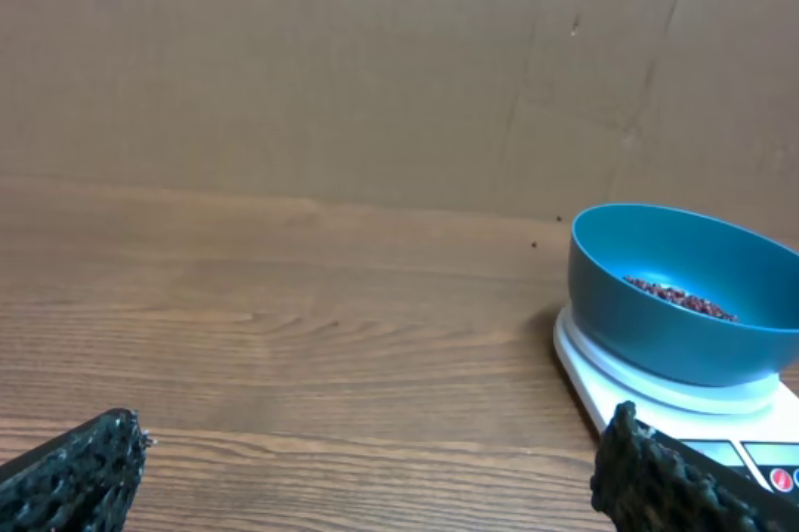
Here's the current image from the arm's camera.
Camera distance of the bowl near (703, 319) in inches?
10
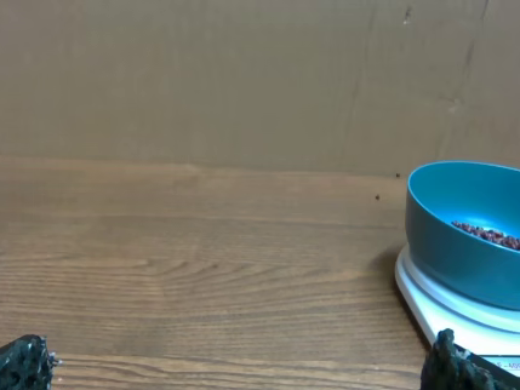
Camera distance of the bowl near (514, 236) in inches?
15
